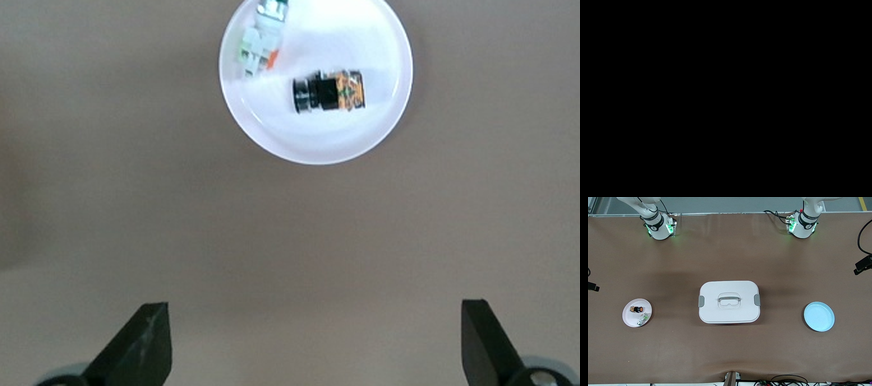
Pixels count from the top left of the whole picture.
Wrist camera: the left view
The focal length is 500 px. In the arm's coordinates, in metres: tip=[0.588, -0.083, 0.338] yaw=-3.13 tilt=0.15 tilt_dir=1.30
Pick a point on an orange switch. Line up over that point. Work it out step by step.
Orange switch: pixel (330, 93)
Where the gripper would land: (347, 107)
Offset right in the image ≈ -0.016 m
Offset up in the image ≈ 0.013 m
Image right, in the arm's axes = (cos(yaw), sin(yaw)) = (cos(-3.13), sin(-3.13)) = (-1.000, -0.012)
Image up, in the arm's axes = (-sin(yaw), cos(yaw)) = (0.012, -1.000)
Move = offset right × image right + offset up × image up = -0.016 × (-1.000, -0.012) + 0.013 × (0.012, -1.000) = (0.016, -0.013) m
Goal = tip + move = (0.588, -0.083) + (0.016, -0.013) = (0.604, -0.096) m
Length of the move = √(0.016² + (-0.013)²) = 0.021 m
Lined up before moving (within 0.02 m)? 0.021 ≥ 0.02, so no
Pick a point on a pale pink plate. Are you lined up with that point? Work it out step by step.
Pale pink plate: pixel (320, 152)
Where the gripper would land: (347, 107)
Offset right in the image ≈ -0.029 m
Offset up in the image ≈ -0.051 m
Image right, in the arm's axes = (cos(yaw), sin(yaw)) = (cos(-3.13), sin(-3.13)) = (-1.000, -0.012)
Image up, in the arm's axes = (-sin(yaw), cos(yaw)) = (0.012, -1.000)
Move = offset right × image right + offset up × image up = -0.029 × (-1.000, -0.012) + (-0.051) × (0.012, -1.000) = (0.028, 0.051) m
Goal = tip + move = (0.588, -0.083) + (0.028, 0.051) = (0.616, -0.032) m
Length of the move = √(0.028² + 0.051²) = 0.058 m
Lined up (within 0.02 m)? 0.058 ≥ 0.02, so no
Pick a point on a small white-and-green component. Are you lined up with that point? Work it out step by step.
Small white-and-green component: pixel (262, 43)
Where the gripper would land: (347, 107)
Offset right in the image ≈ -0.075 m
Offset up in the image ≈ 0.061 m
Image right, in the arm's axes = (cos(yaw), sin(yaw)) = (cos(-3.13), sin(-3.13)) = (-1.000, -0.012)
Image up, in the arm's axes = (-sin(yaw), cos(yaw)) = (0.012, -1.000)
Move = offset right × image right + offset up × image up = -0.075 × (-1.000, -0.012) + 0.061 × (0.012, -1.000) = (0.076, -0.060) m
Goal = tip + move = (0.588, -0.083) + (0.076, -0.060) = (0.664, -0.143) m
Length of the move = √(0.076² + (-0.060)²) = 0.097 m
Lined up (within 0.02 m)? 0.097 ≥ 0.02, so no
